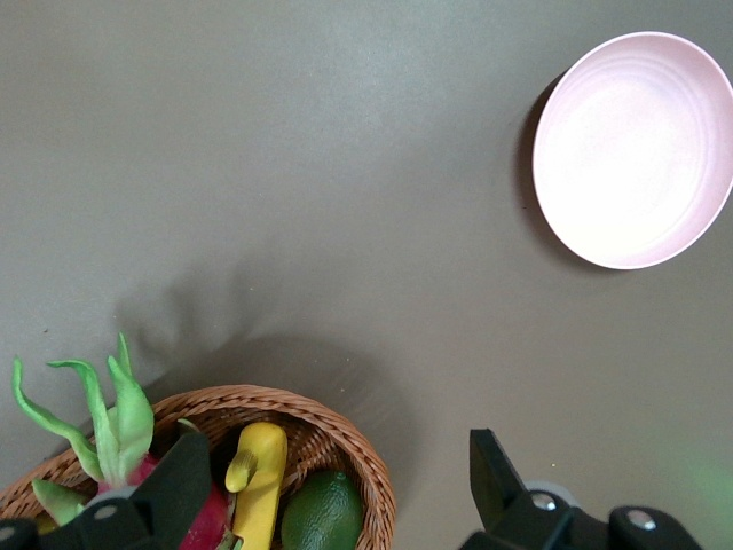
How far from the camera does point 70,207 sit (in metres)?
0.341

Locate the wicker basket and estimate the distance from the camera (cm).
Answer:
(341, 422), 33.5 cm

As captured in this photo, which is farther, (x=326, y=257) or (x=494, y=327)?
(x=494, y=327)

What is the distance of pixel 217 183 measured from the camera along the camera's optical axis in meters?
0.353

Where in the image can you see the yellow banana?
(257, 480)

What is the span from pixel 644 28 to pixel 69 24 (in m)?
0.462

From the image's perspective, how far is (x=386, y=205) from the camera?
0.377 metres

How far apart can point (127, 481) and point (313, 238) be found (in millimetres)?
216

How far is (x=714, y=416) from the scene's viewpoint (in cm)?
47.1

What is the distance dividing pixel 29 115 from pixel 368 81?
0.838 ft

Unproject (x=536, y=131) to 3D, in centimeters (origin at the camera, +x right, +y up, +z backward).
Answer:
(14.5, 12.7, -38.3)

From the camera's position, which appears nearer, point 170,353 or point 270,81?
point 270,81

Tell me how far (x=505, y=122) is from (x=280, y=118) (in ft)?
0.623

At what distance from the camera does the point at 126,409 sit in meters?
0.256

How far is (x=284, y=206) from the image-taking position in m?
0.365

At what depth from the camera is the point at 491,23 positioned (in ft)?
1.189

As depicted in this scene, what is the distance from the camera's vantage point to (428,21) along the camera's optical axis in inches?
13.97

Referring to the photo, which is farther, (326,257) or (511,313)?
(511,313)

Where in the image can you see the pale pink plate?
(635, 149)

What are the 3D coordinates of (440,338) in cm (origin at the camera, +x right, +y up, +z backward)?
(6.5, -5.6, -40.7)
